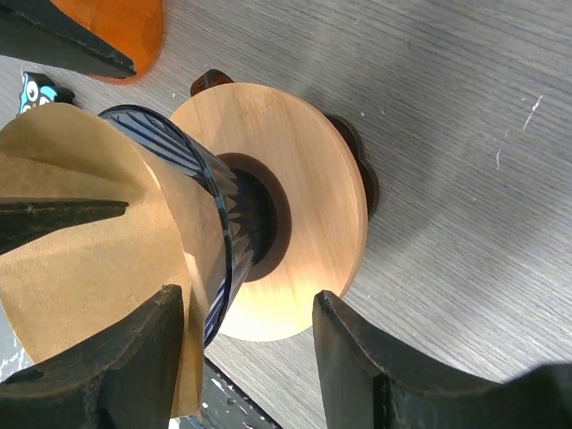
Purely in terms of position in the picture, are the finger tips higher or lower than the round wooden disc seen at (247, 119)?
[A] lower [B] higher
[A]
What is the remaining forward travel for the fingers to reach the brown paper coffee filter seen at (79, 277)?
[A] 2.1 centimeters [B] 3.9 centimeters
[A]
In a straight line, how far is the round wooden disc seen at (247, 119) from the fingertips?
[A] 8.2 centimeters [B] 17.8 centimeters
[A]
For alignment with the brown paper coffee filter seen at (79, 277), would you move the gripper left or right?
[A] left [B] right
[A]
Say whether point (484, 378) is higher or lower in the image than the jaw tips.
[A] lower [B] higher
[A]
